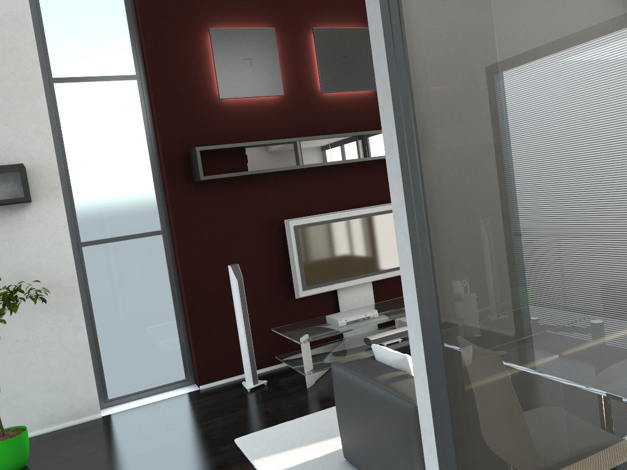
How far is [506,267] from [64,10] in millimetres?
5222

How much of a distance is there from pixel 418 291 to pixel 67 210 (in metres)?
4.56

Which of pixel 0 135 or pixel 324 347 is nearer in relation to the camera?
pixel 0 135

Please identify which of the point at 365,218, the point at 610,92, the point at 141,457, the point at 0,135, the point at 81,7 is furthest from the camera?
the point at 365,218

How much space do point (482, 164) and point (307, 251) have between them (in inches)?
182

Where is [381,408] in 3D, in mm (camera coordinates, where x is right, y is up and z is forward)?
(356, -913, 2857)

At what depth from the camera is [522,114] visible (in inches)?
31.4

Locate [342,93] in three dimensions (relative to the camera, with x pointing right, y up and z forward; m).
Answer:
(0.31, 1.53, 5.87)

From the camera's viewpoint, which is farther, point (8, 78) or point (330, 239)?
point (330, 239)

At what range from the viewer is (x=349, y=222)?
5697mm

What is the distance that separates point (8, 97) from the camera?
456 centimetres

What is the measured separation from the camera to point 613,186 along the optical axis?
0.69 meters

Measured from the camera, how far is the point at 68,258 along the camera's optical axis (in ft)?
15.6

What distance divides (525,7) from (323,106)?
5123mm

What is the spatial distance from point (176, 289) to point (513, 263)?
4.81 metres

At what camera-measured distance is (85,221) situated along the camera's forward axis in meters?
5.01

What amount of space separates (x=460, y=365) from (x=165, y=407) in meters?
4.39

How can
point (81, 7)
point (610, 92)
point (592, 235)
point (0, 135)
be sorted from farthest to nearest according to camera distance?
1. point (81, 7)
2. point (0, 135)
3. point (592, 235)
4. point (610, 92)

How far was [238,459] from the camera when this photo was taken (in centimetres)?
370

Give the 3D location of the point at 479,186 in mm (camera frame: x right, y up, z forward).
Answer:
(276, 80, 902)

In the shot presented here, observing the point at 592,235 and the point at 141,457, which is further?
the point at 141,457

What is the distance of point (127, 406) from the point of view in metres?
5.05

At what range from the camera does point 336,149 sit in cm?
551
